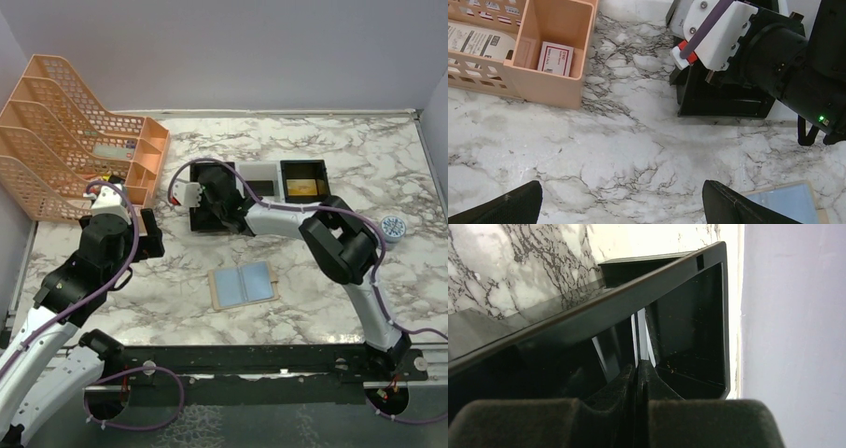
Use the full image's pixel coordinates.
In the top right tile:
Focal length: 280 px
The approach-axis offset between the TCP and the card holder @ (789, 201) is 3.8 inches.
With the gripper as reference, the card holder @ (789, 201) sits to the right.
